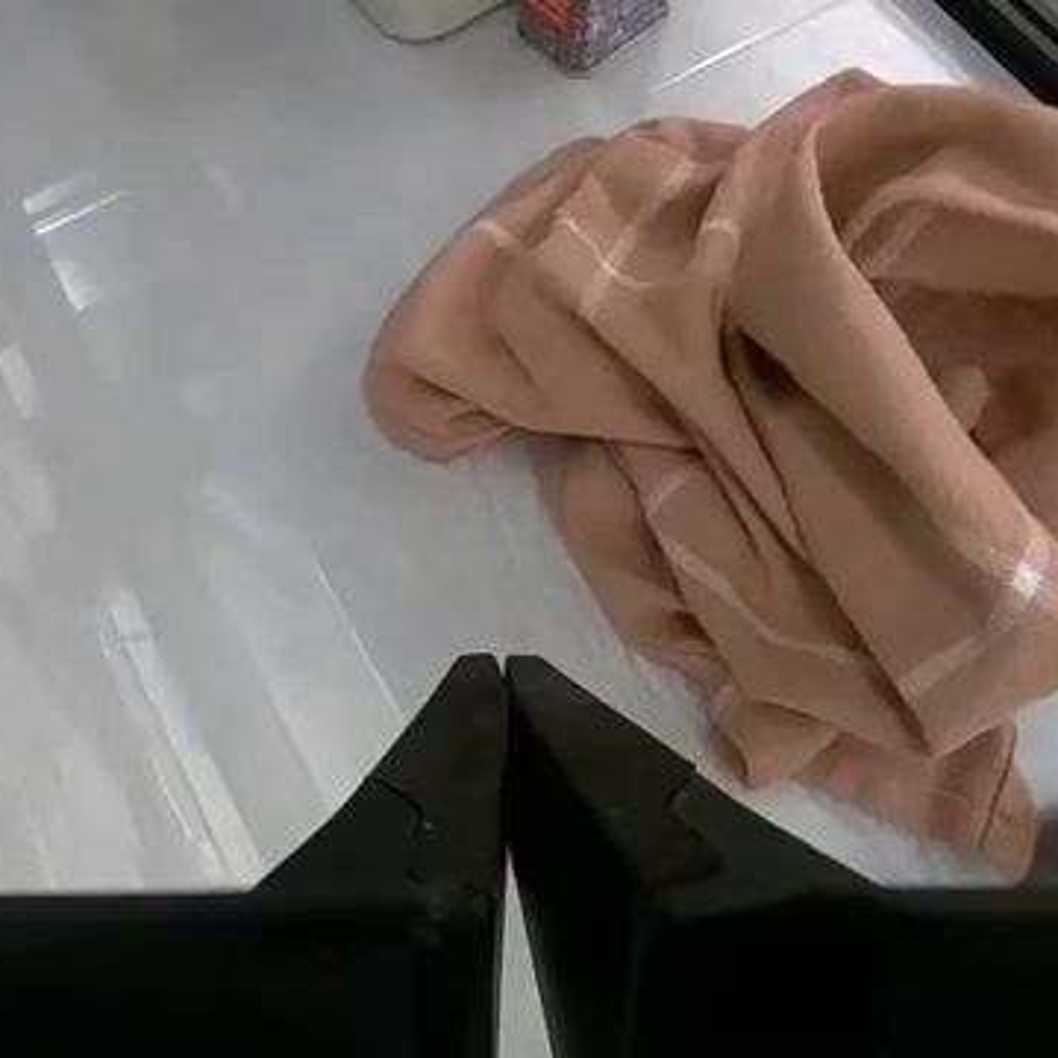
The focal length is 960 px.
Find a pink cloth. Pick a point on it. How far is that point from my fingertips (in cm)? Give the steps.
Where the fingertips would meet: pixel (515, 695), depth ≈ 10.9 cm
Pink cloth: pixel (874, 383), depth ≈ 25.0 cm
Forward = object depth - fingertip depth = 25.0 - 10.9 = 14.1 cm
Right of the fingertips ≈ 10.8 cm
Down from the fingertips ≈ -5.8 cm
Straight-line distance = √(forward² + right² + down²) = √(14.1² + 10.8² + (-5.8)²) = 18.7 cm
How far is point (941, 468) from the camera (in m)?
0.242
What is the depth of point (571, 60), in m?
0.434
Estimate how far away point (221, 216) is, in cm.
42.3
